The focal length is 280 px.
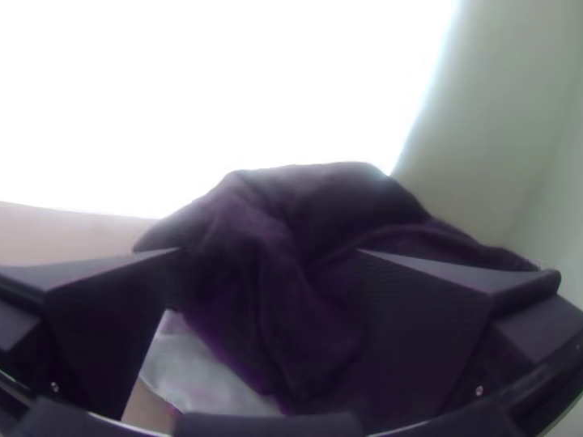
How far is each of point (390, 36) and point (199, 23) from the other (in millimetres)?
390

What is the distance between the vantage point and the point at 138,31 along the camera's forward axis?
0.380m

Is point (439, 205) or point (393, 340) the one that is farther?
point (439, 205)

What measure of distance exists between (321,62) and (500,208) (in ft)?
1.739

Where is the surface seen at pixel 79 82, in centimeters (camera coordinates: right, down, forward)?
(-43.3, -26.8, 39.5)

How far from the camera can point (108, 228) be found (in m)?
0.353

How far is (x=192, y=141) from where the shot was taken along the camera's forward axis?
56.2cm

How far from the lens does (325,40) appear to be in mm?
463

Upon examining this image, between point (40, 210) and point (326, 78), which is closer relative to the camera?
point (40, 210)

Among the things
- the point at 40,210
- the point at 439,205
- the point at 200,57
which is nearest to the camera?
the point at 40,210

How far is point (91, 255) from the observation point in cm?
30.9

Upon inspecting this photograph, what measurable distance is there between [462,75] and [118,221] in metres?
0.777

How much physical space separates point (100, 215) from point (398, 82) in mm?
645

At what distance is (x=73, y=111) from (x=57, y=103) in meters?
0.048

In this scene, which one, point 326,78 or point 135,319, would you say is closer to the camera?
point 135,319

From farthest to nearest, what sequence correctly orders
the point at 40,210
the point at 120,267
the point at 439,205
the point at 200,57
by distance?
the point at 439,205 > the point at 200,57 > the point at 40,210 > the point at 120,267

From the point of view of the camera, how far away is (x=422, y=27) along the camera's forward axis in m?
0.452

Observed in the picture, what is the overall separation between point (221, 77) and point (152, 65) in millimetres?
146

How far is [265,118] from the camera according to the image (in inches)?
21.91

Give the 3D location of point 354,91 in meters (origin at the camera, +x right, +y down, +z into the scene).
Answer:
(0.139, -0.268, 0.541)

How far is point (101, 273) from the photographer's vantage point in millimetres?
55

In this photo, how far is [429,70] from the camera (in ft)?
1.693

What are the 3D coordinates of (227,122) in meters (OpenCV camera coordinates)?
(-0.133, -0.201, 0.550)
